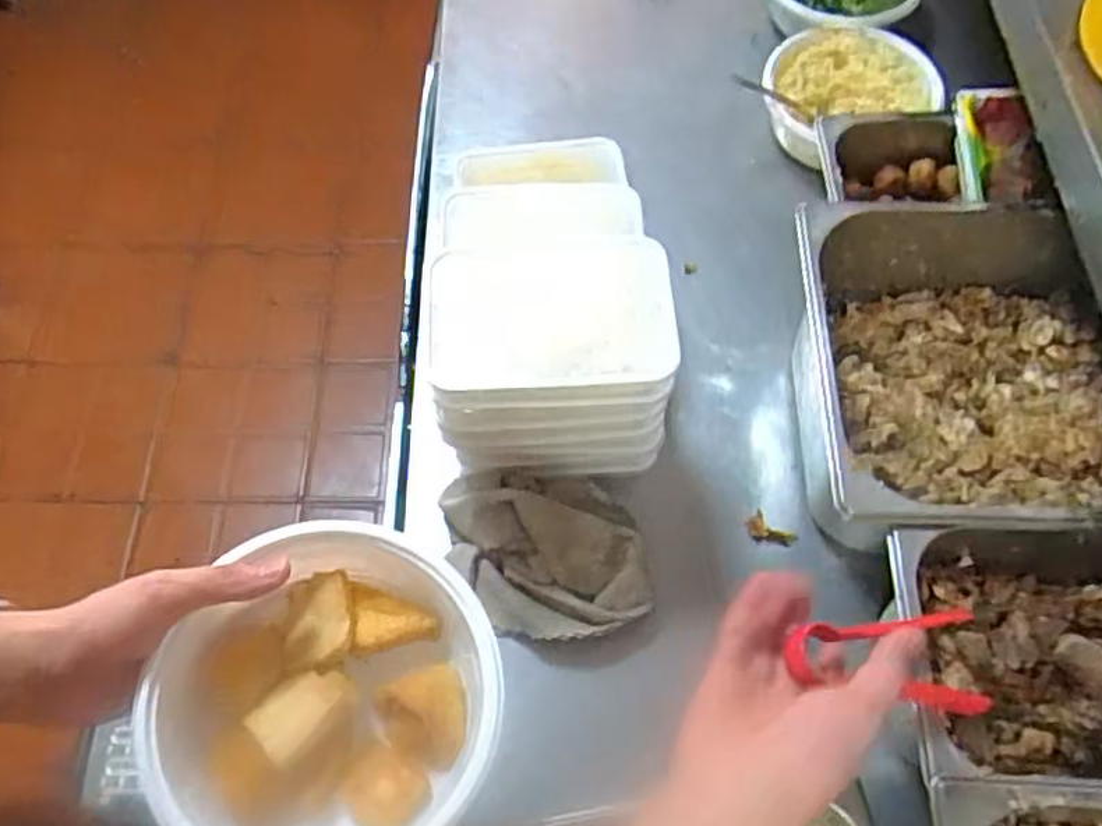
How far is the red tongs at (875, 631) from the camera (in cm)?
46.9
